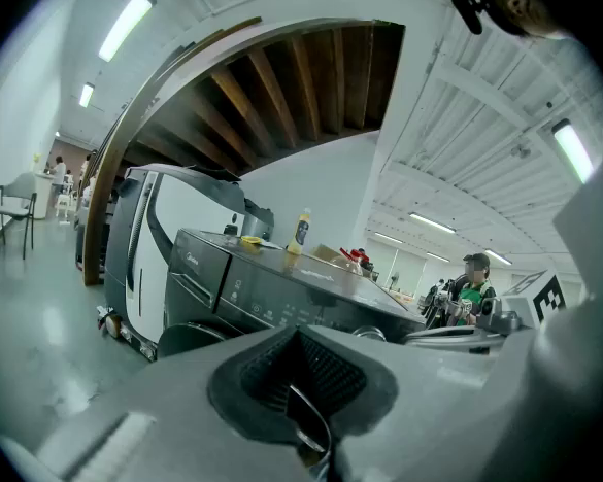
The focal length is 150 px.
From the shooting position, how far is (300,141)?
1.568 m

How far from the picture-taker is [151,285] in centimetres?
46.2

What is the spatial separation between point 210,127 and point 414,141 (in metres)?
2.064

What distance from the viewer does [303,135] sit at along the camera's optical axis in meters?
1.469

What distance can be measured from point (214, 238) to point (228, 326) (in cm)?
20.8

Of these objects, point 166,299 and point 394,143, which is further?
point 394,143

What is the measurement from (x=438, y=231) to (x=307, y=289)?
428.2 cm

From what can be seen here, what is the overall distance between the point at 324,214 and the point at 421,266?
130.12 inches

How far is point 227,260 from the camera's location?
0.273m

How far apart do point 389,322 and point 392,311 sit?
0.074ft

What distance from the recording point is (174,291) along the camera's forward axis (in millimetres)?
312

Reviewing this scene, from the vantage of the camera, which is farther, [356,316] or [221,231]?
[221,231]

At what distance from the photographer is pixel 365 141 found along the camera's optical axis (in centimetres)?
145.3

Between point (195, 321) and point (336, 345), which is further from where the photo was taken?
point (195, 321)

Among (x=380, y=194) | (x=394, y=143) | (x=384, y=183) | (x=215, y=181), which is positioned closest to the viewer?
(x=215, y=181)

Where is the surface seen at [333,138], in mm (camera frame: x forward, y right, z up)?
(1510, 350, 1110)

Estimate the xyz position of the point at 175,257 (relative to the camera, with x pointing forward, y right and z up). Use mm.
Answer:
(320, -312, -40)

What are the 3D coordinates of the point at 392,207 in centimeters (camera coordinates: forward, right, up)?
(321.0, 203.2, 76.3)

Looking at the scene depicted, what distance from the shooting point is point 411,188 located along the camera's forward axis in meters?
2.331

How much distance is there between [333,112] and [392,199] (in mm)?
2303

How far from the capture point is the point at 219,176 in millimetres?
654

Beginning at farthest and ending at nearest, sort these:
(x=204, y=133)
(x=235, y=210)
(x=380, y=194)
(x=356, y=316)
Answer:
(x=380, y=194), (x=204, y=133), (x=235, y=210), (x=356, y=316)

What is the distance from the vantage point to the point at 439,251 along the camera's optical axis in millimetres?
3028
